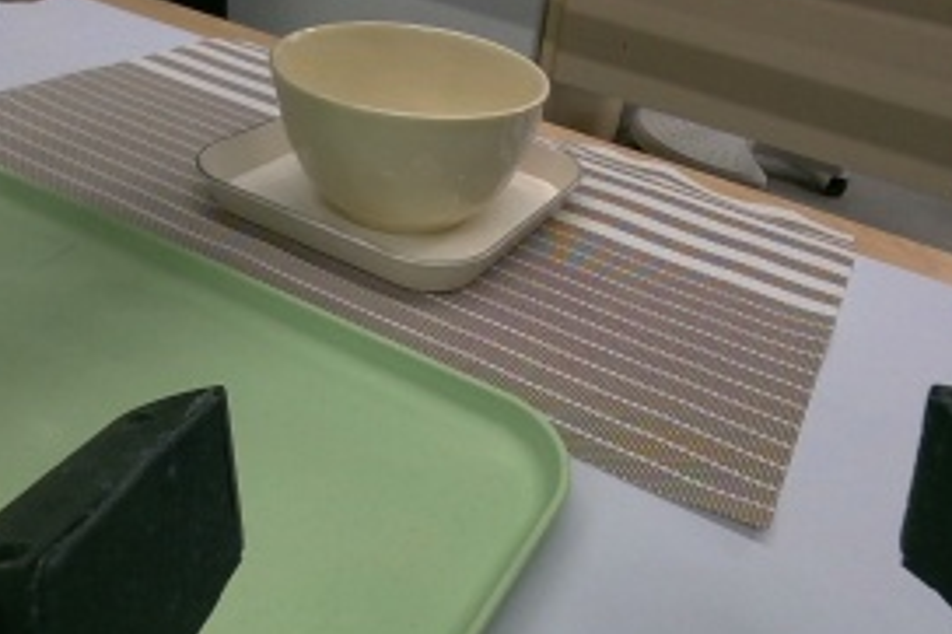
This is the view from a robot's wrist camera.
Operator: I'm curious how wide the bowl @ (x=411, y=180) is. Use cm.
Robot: Somewhere near 10.3 cm.
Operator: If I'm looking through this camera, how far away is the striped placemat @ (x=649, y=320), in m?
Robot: 0.324 m, roughly.
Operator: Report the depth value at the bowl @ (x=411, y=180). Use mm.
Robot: I'd estimate 308 mm.
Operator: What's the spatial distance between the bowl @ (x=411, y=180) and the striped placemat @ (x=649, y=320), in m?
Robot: 0.115 m or so.
